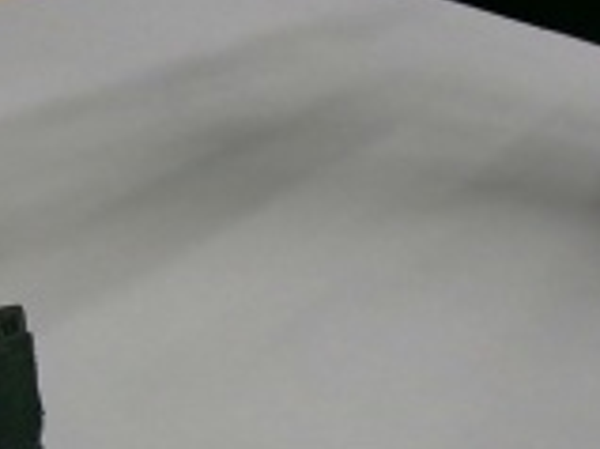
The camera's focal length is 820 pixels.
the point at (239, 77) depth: 43.1cm
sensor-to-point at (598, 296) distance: 29.3cm
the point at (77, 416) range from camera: 21.9cm
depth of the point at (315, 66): 45.7cm
